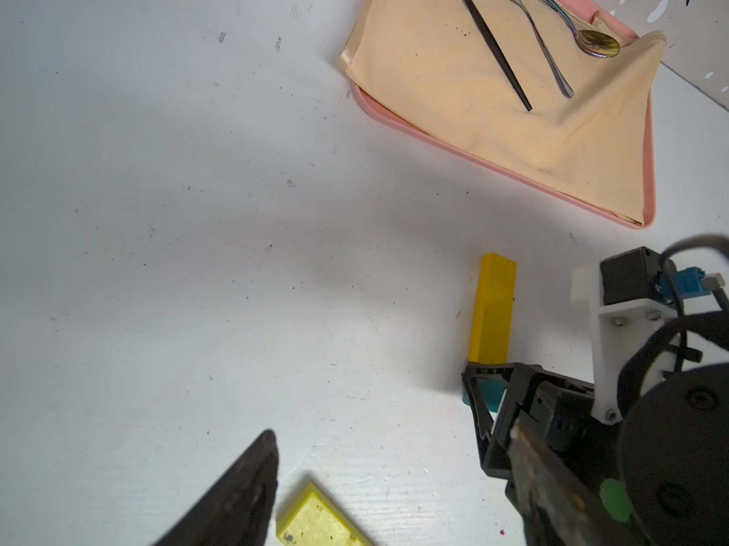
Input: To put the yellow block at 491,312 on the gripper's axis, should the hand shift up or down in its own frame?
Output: Down.
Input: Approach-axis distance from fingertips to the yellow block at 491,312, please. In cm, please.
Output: Roughly 15.3 centimeters.
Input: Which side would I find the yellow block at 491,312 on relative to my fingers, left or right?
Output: Right.
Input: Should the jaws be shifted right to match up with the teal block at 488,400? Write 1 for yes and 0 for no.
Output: 1
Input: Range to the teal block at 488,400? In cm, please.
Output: Roughly 21.9 centimeters.
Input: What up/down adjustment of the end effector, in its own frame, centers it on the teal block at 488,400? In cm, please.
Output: Down 9.0 centimeters.
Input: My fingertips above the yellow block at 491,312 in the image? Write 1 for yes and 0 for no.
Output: 0.
